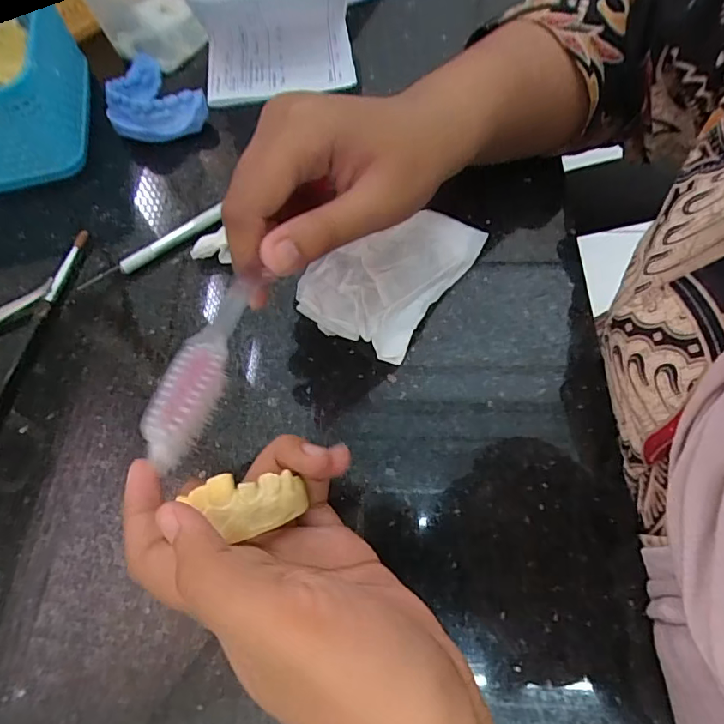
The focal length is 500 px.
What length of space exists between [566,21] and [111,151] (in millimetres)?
291

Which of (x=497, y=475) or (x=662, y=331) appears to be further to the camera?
(x=497, y=475)

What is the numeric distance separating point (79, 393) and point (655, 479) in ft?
0.907

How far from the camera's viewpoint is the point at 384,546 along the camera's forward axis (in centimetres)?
21.8

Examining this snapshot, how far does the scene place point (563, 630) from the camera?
20.0cm

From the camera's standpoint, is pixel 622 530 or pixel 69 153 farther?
pixel 69 153

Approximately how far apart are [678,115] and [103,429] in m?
0.338

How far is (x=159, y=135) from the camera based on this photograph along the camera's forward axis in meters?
0.333

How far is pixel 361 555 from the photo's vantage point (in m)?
0.189

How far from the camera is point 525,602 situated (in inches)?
8.08

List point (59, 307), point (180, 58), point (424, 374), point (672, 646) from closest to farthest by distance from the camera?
1. point (672, 646)
2. point (424, 374)
3. point (59, 307)
4. point (180, 58)

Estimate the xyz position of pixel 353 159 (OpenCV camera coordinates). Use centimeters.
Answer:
(-0.3, -8.0, 19.5)

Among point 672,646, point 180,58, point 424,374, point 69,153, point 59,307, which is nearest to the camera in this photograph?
point 672,646

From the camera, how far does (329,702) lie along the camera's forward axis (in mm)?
124

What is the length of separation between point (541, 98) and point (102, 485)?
0.294m

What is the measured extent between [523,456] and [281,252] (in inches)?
5.67

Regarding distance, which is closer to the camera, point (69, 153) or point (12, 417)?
point (12, 417)

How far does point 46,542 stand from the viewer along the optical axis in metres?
0.227

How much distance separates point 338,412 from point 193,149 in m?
0.220

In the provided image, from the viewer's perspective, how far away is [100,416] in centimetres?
25.3

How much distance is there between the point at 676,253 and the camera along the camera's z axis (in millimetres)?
196

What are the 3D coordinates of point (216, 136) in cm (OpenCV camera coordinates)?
(-10.5, -16.2, 35.7)

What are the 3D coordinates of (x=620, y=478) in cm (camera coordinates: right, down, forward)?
(11.8, 5.3, 22.6)
